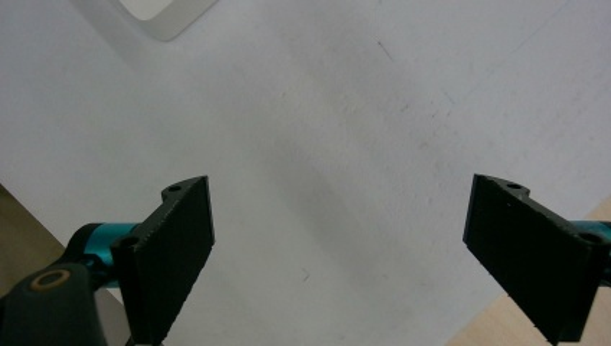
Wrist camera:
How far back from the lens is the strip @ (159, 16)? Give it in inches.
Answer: Approx. 6.6 in
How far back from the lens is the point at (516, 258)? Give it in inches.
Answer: Approx. 3.1 in
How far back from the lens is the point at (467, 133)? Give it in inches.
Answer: Approx. 8.2 in
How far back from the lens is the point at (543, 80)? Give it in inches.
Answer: Approx. 8.3 in
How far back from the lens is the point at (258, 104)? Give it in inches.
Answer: Approx. 7.8 in
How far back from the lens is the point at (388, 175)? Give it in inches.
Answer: Approx. 8.1 in
